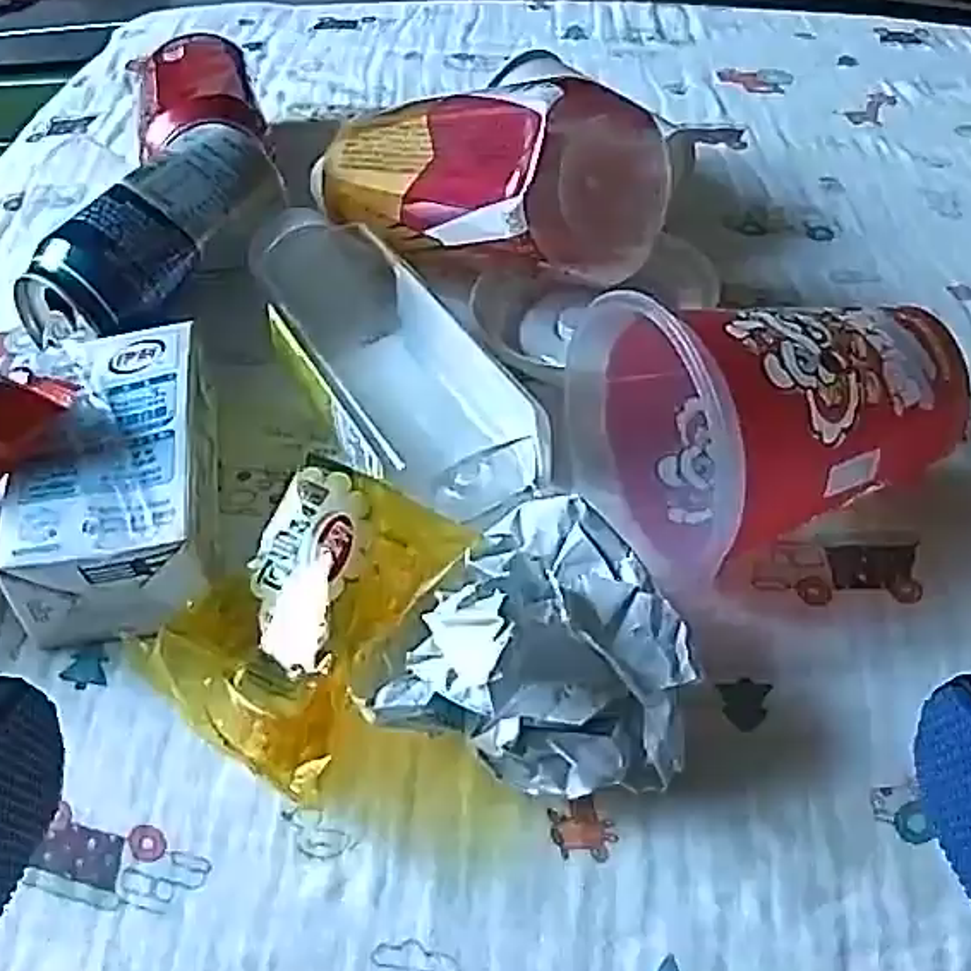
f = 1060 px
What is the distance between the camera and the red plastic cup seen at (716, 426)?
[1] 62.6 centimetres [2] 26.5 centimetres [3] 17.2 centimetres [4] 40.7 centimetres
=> 2
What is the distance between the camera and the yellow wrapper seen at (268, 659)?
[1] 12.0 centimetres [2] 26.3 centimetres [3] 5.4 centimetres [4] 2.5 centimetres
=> 2
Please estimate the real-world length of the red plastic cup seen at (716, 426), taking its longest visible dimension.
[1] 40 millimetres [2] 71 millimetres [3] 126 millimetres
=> 3
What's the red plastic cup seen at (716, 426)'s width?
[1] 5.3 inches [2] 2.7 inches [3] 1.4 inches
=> 2
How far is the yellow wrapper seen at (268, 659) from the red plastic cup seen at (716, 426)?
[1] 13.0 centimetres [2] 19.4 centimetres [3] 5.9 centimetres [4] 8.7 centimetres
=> 1
